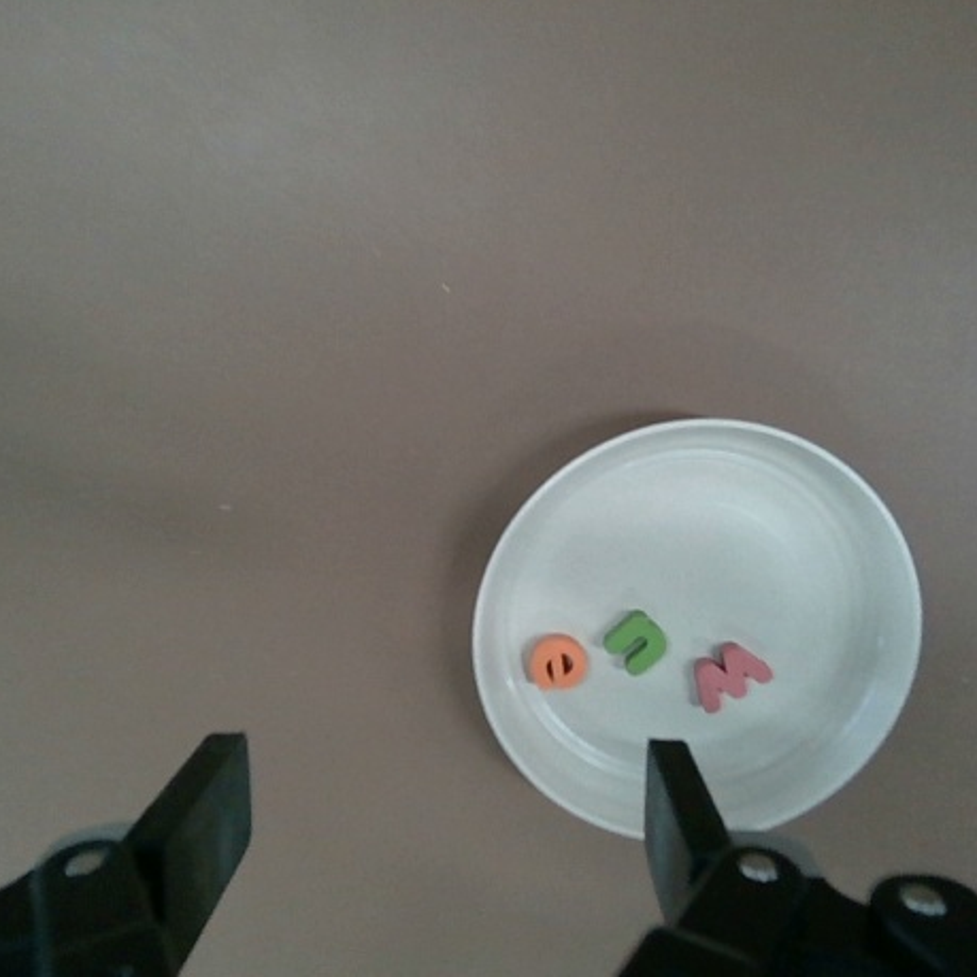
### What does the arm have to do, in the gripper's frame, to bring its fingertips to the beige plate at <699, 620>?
Right 10.2 cm, down 3.6 cm, forward 21.5 cm.

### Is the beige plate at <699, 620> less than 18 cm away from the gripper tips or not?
No.

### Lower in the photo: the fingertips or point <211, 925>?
Point <211, 925>.

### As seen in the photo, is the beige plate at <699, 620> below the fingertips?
No.

